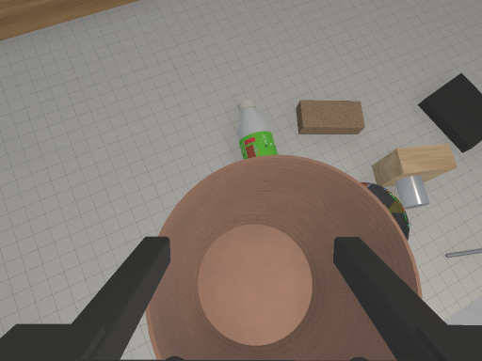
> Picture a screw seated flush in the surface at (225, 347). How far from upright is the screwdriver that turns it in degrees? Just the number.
71
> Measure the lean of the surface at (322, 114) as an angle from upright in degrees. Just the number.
90
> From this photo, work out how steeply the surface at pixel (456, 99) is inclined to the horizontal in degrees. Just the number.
0
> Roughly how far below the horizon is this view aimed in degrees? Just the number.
72
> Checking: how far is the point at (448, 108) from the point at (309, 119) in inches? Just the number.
10.6
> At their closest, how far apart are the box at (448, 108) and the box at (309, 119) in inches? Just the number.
5.1
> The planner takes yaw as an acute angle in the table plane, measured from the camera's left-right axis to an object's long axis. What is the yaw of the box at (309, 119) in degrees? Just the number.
2
